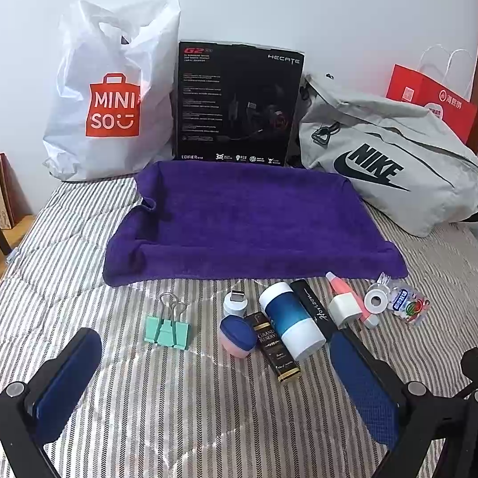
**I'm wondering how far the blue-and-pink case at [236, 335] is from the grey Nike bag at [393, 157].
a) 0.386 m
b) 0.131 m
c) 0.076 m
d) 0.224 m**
a

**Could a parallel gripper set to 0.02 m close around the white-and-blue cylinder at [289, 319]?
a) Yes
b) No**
b

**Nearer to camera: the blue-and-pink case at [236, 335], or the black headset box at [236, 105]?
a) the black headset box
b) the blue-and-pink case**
b

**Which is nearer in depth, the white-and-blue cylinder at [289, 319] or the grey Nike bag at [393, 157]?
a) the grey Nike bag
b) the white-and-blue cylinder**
b

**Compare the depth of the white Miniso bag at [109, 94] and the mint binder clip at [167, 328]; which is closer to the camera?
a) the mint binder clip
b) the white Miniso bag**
a

